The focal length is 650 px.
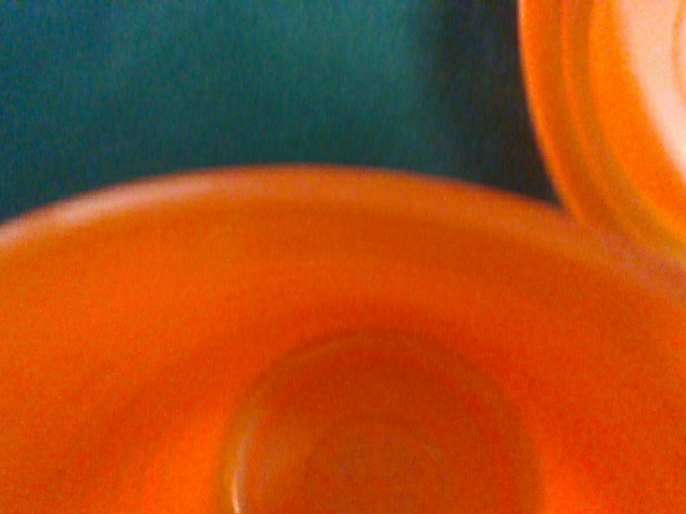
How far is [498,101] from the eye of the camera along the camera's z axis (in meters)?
0.156

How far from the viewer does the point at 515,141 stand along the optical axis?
15.6 cm

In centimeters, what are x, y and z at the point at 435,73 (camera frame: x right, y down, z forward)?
(2.2, -4.4, 15.6)

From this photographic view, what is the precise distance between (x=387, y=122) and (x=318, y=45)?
2.5cm

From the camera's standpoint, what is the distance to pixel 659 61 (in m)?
0.152

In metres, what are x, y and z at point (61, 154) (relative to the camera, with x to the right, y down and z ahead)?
(-0.068, -0.025, 0.158)

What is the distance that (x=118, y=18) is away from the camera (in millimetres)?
158

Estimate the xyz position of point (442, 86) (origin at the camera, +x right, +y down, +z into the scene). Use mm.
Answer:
(23, -41, 156)

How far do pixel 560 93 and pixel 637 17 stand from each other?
0.027 meters

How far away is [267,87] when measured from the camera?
157 mm

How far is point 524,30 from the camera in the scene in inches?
5.64

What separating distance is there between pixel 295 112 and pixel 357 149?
1.7 centimetres

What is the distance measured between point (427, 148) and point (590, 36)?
4.4cm

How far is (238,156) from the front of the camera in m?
0.158

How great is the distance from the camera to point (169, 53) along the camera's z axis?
0.158m

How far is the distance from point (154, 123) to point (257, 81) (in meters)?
0.027

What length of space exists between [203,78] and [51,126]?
38 mm

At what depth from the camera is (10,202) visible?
6.24 inches
